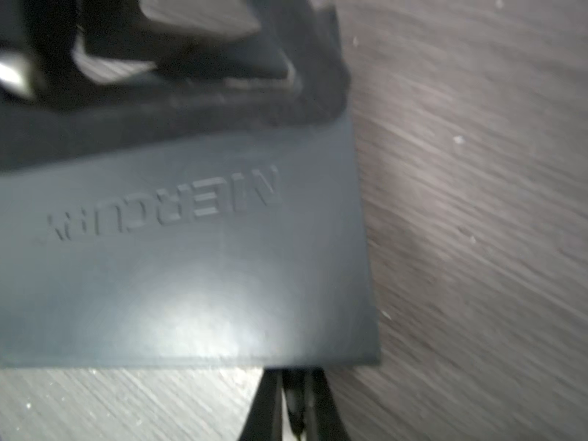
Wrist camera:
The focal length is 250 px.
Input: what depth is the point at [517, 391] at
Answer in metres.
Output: Depth: 0.078m.
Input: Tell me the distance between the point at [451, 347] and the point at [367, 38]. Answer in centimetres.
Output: The distance is about 11.2cm.
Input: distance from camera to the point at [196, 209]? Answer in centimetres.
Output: Looks like 8.8cm.
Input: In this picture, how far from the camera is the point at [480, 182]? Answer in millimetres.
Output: Approximately 83mm.
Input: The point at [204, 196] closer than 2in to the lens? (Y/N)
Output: N
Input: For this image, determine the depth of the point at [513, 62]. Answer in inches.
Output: Roughly 3.2in from the viewpoint.
